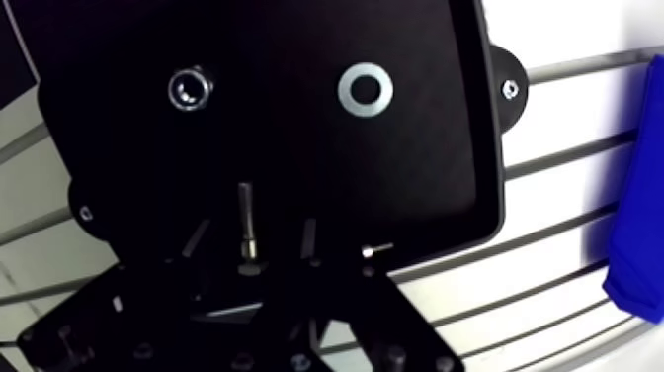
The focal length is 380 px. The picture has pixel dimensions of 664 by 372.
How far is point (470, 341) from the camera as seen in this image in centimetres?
25.1

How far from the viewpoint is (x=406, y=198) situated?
0.18 m

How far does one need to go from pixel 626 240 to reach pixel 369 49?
20.5cm

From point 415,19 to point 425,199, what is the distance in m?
0.09

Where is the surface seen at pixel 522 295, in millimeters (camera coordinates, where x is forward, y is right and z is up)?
(235, 137, -70)

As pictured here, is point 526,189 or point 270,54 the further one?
point 526,189

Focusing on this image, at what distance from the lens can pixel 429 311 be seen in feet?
0.76

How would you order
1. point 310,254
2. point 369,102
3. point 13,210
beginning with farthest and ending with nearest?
1. point 13,210
2. point 369,102
3. point 310,254

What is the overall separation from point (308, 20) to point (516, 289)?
208 millimetres

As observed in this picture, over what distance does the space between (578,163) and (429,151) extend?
99mm

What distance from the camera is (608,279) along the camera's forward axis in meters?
0.21

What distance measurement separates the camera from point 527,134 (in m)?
0.17

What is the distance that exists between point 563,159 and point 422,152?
0.302 feet

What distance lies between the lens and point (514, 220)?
200mm

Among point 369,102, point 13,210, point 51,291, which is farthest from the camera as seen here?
point 51,291

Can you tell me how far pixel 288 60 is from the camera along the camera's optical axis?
150 millimetres

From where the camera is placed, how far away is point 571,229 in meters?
0.21

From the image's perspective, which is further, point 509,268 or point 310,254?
point 509,268

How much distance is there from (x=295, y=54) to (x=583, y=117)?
156mm

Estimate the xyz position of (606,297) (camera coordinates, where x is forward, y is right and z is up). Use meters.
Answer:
(0.243, 0.230, -0.084)

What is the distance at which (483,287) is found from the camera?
8.82 inches

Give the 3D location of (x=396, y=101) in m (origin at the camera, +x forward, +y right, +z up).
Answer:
(0.161, 0.030, 0.042)

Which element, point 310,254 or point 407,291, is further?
point 407,291
